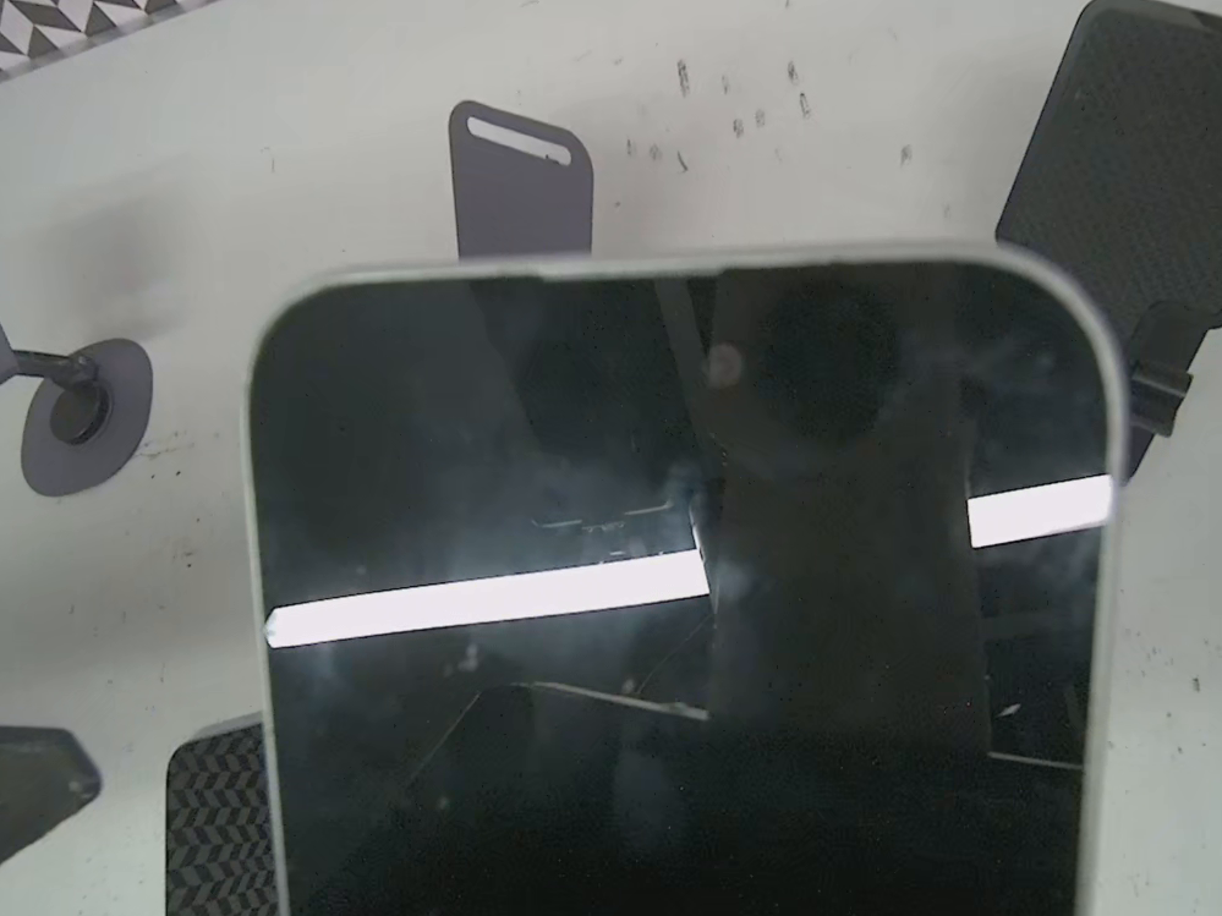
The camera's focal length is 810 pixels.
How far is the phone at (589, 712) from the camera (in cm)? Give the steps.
Physical size: about 6.7 cm
Opposite edges: (270, 712), (1097, 712)
Size in the image = 1097 - 270 = 827 px
Depth = focal length * physical size / size in the image = 810 * 6.7 / 827 = 6.6 cm
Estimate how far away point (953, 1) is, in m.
0.37
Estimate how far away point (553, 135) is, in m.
0.26
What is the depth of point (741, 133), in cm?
37.8
